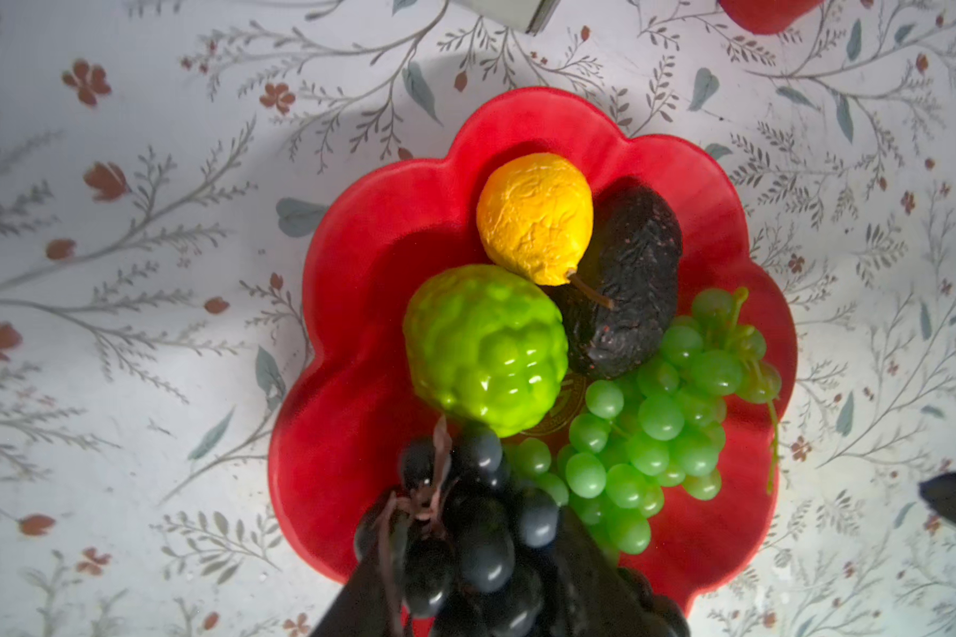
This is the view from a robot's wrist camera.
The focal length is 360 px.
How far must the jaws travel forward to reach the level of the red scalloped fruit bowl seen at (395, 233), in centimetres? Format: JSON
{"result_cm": 9.5}
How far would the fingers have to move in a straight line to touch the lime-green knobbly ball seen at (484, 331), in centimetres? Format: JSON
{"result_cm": 5.8}
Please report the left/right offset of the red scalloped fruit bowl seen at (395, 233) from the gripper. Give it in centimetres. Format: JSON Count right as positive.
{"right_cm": -3.4}
